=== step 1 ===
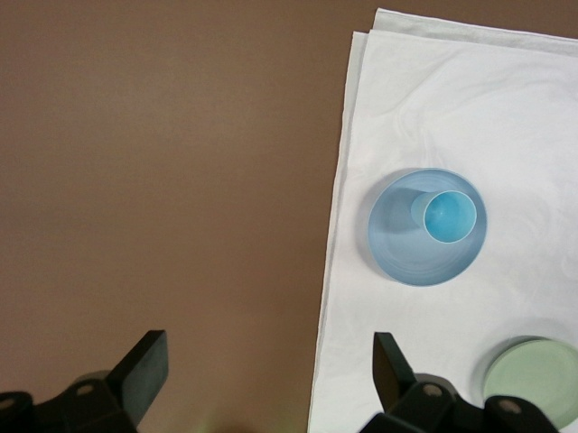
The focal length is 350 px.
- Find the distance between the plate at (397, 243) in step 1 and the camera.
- The range from the camera to the plate at (397, 243) in step 1 is 58.4 centimetres.
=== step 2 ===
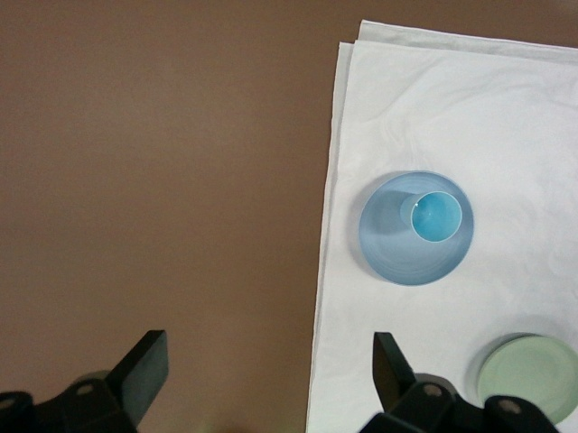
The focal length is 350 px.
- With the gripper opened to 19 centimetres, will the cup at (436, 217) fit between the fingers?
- yes
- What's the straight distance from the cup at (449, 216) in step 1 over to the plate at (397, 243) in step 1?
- The segment joining the cup at (449, 216) in step 1 and the plate at (397, 243) in step 1 has a length of 9.2 centimetres.
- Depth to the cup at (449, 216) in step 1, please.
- The scene depth at the cup at (449, 216) in step 1 is 53.7 centimetres.
